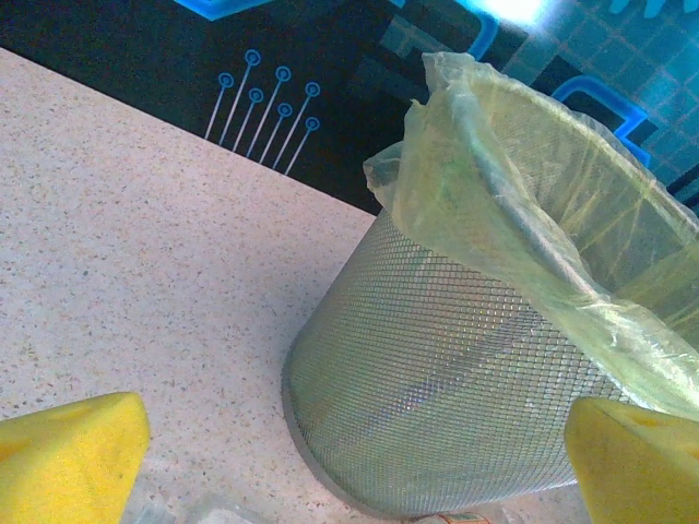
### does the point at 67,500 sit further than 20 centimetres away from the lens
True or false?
false

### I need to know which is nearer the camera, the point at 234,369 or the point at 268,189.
the point at 234,369

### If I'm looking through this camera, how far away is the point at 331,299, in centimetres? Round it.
around 33 centimetres

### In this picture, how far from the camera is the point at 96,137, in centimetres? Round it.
around 45 centimetres

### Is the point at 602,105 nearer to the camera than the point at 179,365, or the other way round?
the point at 179,365

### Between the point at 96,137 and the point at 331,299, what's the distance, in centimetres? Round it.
around 33 centimetres

